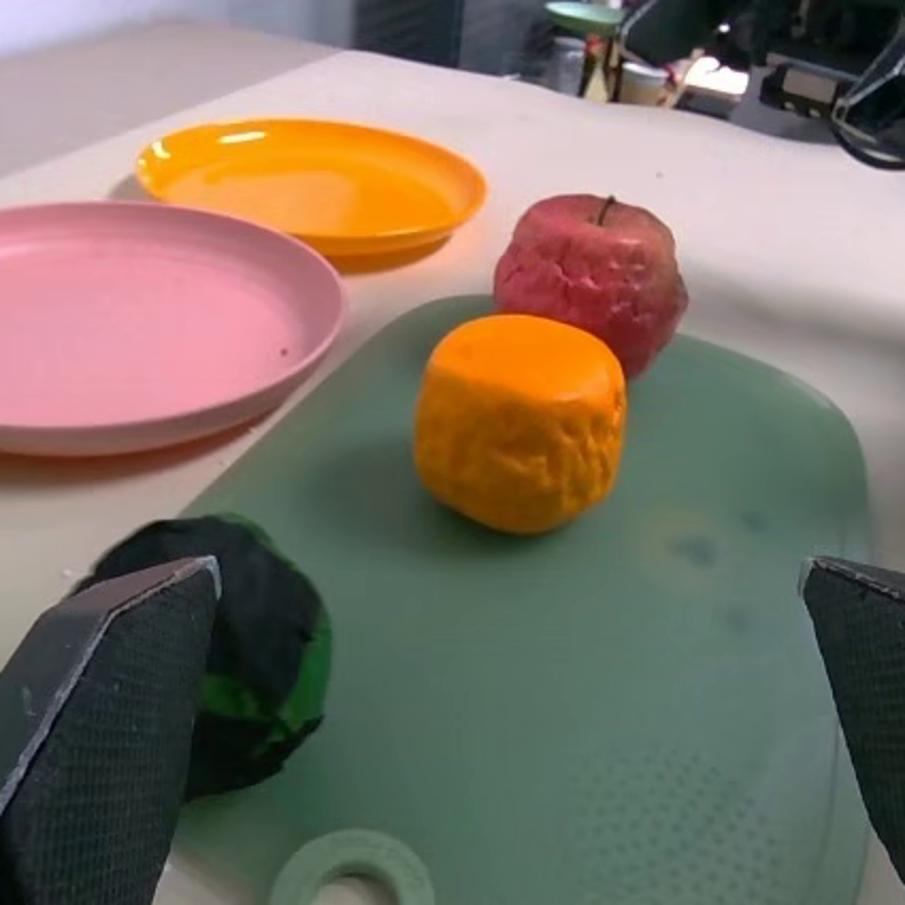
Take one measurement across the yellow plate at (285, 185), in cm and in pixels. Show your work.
True size ≈ 19.2 cm
Opposite edges: (136, 176), (485, 198)
Size in the image = √((485 - 136)² + (198 - 176)²) = 350 px
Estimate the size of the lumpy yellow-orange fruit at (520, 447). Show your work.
True size ≈ 6.9 cm
Opposite edges: (520, 316), (520, 533)
Size in the image = 533 - 316 = 217 px
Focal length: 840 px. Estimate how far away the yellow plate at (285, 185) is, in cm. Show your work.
Distance = focal length · true size / size in the image = 840 · 19.2 / 350 = 46.1 cm
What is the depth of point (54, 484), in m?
0.271
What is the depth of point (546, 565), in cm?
26.1
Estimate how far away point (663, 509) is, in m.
0.287
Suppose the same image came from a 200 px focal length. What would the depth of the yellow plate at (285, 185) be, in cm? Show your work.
Distance = focal length · true size / size in the image = 200 · 19.2 / 350 = 11.0 cm
